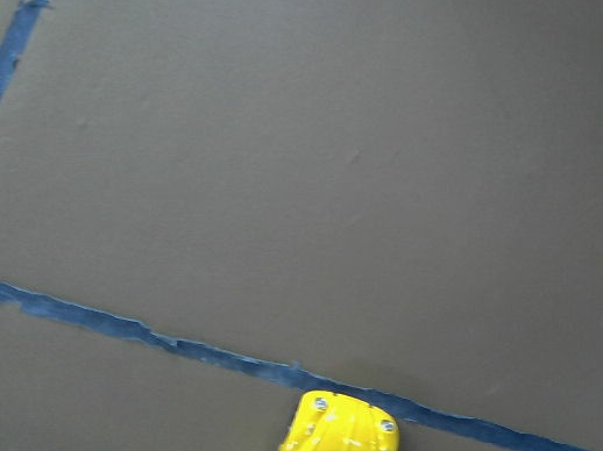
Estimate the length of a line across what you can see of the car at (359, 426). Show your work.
Physical size ≈ 4.6 cm
Endpoints: (290, 426), (397, 426)
Size in pixels = 397 − 290 = 107 px
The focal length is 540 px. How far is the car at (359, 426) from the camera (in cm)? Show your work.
Depth = focal length × physical size ÷ size in pixels = 540 × 4.6 ÷ 107 = 23.2 cm
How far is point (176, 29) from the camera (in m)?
0.26
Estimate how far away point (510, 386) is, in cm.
26.5
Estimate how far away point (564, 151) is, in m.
0.29
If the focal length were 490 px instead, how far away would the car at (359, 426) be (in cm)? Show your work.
Depth = focal length × physical size ÷ size in pixels = 490 × 4.6 ÷ 107 = 21.1 cm
